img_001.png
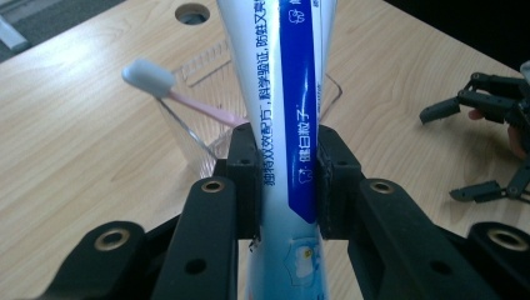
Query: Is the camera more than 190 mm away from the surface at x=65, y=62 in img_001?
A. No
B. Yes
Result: B.
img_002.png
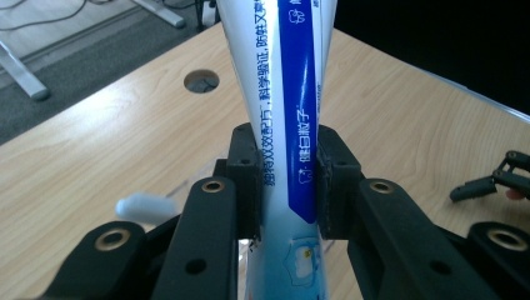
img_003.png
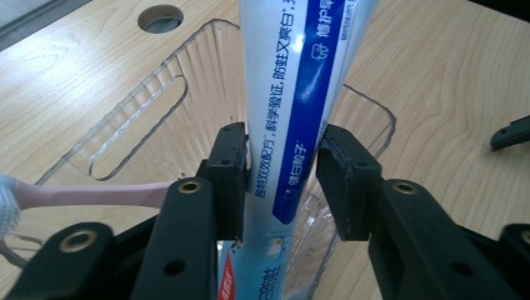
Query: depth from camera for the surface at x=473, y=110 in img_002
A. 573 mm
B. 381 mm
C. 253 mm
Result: B.
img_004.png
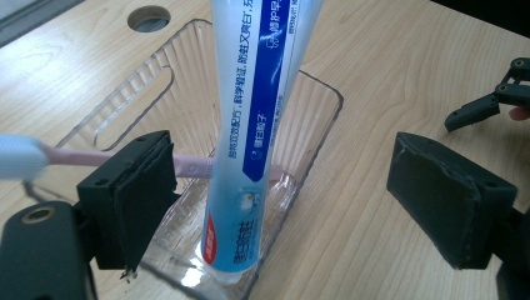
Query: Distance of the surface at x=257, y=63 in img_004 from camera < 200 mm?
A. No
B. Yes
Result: B.
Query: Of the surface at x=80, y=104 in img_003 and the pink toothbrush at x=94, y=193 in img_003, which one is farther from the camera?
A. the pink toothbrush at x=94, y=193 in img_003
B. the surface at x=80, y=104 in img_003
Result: B.
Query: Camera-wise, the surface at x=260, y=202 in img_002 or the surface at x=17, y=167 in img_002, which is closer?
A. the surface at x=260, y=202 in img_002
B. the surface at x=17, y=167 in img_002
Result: A.
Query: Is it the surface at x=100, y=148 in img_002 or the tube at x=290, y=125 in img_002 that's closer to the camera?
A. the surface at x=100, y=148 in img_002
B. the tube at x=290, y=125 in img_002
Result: B.
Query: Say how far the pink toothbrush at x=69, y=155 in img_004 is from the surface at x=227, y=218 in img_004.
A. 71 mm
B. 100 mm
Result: A.
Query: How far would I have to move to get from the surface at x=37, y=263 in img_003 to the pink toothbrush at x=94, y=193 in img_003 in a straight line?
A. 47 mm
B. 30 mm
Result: A.
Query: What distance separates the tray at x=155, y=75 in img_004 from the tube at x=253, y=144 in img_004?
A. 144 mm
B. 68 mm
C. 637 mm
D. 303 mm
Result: B.
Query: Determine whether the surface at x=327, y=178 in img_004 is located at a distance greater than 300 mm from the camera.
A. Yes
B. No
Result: B.
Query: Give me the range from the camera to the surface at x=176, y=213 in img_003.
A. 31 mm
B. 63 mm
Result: B.
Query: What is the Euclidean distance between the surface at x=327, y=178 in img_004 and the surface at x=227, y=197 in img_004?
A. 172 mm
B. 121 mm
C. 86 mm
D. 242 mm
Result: B.
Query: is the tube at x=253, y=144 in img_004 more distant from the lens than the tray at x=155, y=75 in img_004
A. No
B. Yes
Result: A.
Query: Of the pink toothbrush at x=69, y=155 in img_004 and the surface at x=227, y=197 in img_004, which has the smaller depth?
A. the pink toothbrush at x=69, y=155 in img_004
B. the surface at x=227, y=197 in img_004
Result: A.
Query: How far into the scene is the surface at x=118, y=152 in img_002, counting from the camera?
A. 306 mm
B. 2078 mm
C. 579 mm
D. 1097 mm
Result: A.
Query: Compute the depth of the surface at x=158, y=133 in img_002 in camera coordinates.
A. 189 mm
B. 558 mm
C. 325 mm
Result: C.
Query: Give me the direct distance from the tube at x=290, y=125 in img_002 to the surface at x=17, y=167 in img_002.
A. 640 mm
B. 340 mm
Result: B.
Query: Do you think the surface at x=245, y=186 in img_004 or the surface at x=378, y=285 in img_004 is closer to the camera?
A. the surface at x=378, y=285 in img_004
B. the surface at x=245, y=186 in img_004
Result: B.
